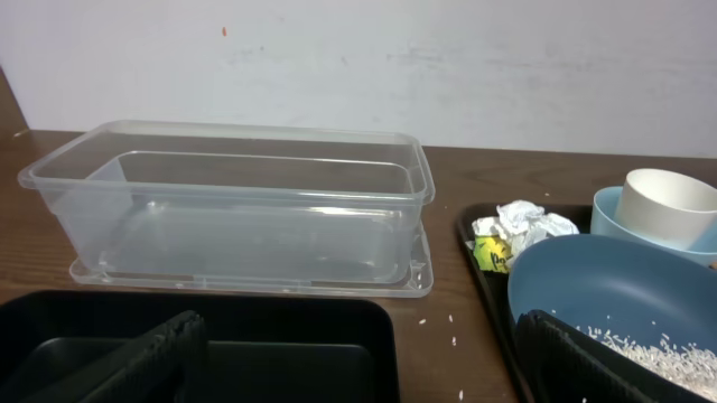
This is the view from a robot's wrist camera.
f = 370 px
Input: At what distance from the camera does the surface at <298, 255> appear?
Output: 308 mm.
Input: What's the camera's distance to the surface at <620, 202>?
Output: 347 mm.
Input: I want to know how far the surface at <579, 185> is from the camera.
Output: 520 mm.
